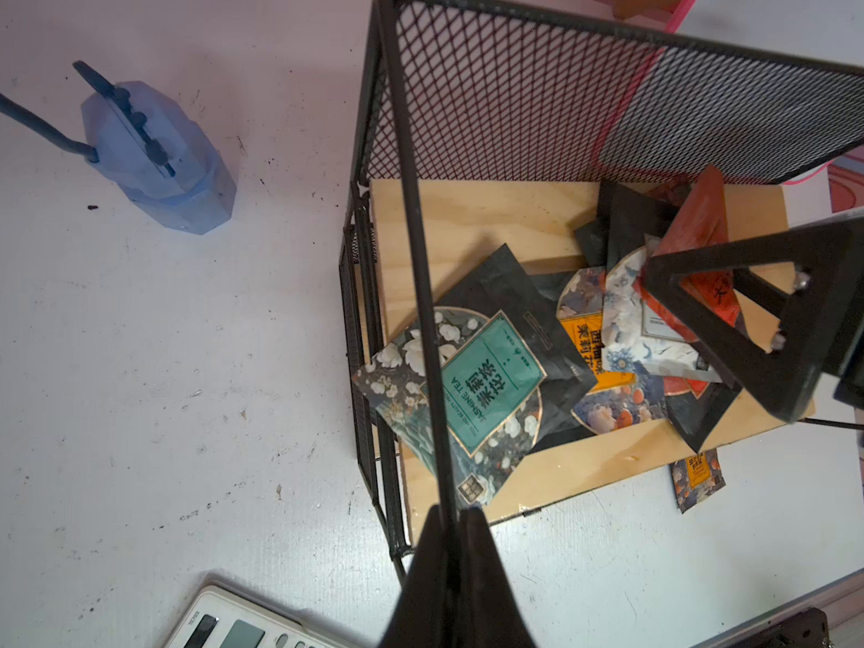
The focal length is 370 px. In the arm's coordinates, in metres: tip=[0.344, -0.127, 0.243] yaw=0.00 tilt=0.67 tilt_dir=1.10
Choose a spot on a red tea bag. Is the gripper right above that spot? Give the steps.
Red tea bag: pixel (700, 223)
Where the gripper would land: (391, 456)
Gap right in the picture ≈ 0.160 m
Gap up in the picture ≈ 0.111 m
Picture right, in the arm's axes = (cos(yaw), sin(yaw)) = (cos(0.00), sin(0.00)) = (1.000, 0.000)
Picture up, in the arm's axes = (-sin(yaw), cos(yaw)) = (0.000, 1.000)
Move = gap right × picture right + gap up × picture up = 0.160 × (1.000, 0.000) + 0.111 × (0.000, 1.000) = (0.160, 0.111) m
New position = tip + move = (0.344, -0.127) + (0.160, 0.111) = (0.504, -0.016) m
Distance to move = √(0.160² + 0.111²) = 0.195 m
Lined up (within 0.02 m)? 0.195 ≥ 0.02, so no
